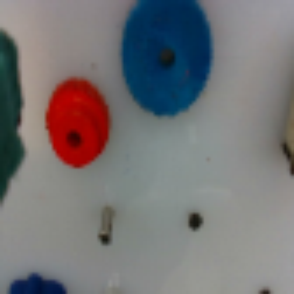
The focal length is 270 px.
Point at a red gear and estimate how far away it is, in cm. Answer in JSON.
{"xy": [78, 120], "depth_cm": 27.2}
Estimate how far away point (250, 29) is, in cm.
26.2
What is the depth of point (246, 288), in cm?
39.6
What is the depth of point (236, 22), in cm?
26.0
